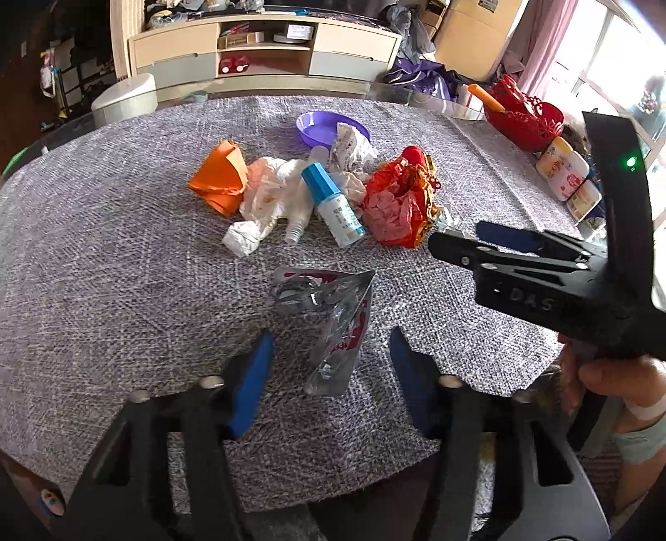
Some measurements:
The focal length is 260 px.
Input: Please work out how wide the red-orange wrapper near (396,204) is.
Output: To fit around the red-orange wrapper near (396,204), the fingers should spread 5.6 centimetres.
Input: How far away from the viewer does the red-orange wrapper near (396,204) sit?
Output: In camera coordinates, the red-orange wrapper near (396,204) has a depth of 16.5 centimetres.
